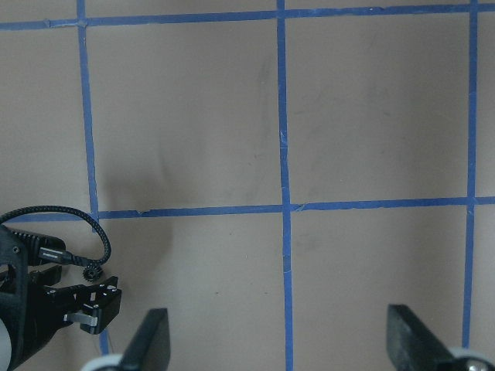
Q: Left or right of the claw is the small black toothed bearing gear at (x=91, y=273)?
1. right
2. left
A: 2.
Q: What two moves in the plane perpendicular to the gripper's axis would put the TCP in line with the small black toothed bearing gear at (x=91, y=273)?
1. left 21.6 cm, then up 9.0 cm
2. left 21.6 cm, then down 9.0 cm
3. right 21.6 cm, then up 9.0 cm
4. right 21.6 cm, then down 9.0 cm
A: 2.
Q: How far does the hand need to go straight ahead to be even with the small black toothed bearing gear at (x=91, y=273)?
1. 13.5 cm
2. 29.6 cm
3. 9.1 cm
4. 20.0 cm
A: 2.
